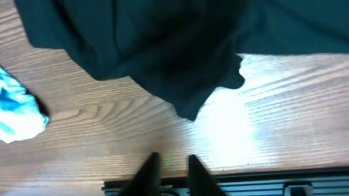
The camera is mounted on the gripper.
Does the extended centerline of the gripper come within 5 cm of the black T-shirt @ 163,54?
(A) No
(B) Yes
B
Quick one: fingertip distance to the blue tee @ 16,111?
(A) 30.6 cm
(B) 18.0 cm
A
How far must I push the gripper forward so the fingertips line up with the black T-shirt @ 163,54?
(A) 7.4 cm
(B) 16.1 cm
B
